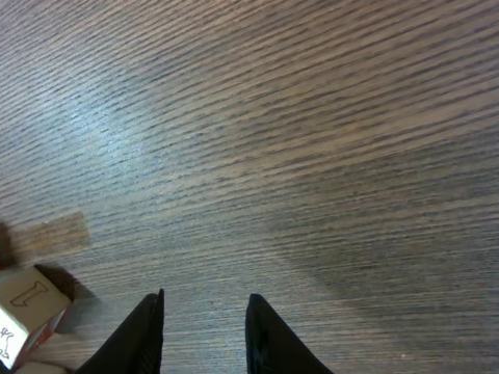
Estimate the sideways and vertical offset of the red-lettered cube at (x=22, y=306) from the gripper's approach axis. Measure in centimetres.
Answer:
left 8.5 centimetres, down 4.5 centimetres
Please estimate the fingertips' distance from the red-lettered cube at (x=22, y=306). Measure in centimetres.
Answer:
~10.6 centimetres
